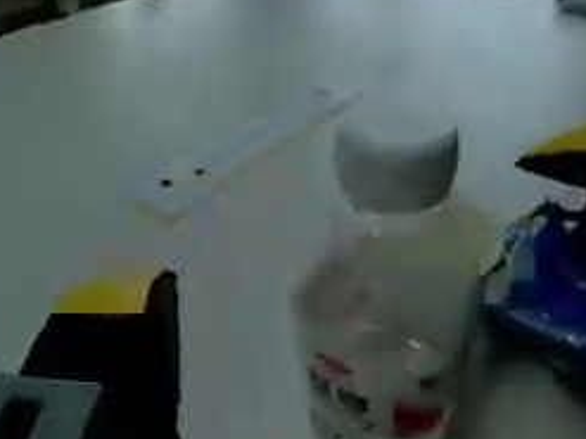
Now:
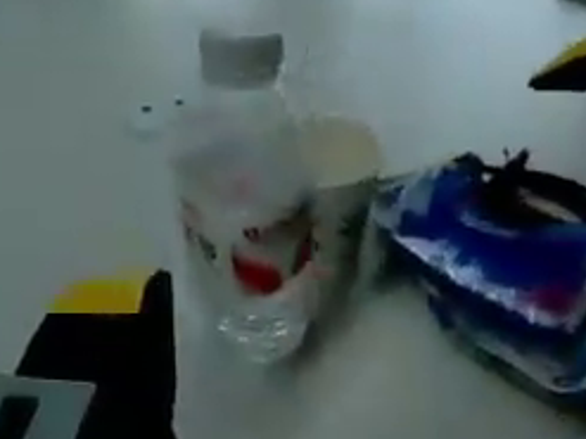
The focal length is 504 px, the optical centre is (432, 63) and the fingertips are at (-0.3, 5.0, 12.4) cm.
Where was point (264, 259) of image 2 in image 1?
[430, 403]
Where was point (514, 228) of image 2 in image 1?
out of view
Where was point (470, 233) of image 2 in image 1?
out of view
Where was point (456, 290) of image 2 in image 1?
out of view
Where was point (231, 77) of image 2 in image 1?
[396, 199]
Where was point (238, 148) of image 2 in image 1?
[401, 283]
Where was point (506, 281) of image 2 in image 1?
out of view
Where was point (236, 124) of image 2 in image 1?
[400, 255]
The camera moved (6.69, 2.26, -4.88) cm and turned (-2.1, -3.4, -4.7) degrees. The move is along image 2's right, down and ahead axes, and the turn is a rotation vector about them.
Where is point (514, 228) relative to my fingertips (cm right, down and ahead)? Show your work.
Same point in image 1: out of view, so can't triangulate
Depth by eye ≈ 30.6 cm
Right of the camera ≈ 5.2 cm
Down from the camera ≈ 10.5 cm
From the fingertips = (right, down, depth) - fingertips = (5.2, 10.5, 30.6) - (-0.3, 5.0, 12.4) = (5.5, 5.5, 18.2) cm
Between the fingers? no
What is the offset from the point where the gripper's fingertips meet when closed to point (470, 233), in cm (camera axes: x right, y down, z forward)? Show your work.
Same point in image 1: out of view, so can't triangulate
Depth by eye ≈ 29.8 cm
Right of the camera ≈ 2.4 cm
Down from the camera ≈ 10.5 cm
From the fingertips = (right, down, depth) - fingertips = (2.4, 10.5, 29.8) - (-0.3, 5.0, 12.4) = (2.7, 5.5, 17.4) cm
Between the fingers? no
